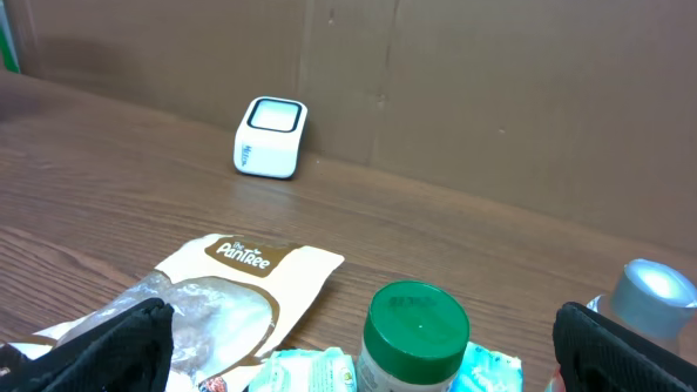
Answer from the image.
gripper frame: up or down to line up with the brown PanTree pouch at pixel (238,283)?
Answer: Down
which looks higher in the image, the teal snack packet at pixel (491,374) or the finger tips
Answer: The finger tips
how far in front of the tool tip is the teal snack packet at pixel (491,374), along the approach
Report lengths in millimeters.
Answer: 121 millimeters
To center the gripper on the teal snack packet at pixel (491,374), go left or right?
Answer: Right
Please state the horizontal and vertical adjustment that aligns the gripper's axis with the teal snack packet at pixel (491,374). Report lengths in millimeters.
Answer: 86 millimeters right; 173 millimeters down
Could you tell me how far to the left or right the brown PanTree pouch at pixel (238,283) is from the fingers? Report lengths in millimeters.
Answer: 110 millimeters left
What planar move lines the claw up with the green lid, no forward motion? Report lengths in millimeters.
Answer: 25 millimeters right; 107 millimeters down
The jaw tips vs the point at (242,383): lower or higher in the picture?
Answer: Higher
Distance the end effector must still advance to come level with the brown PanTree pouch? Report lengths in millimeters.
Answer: 175 millimeters
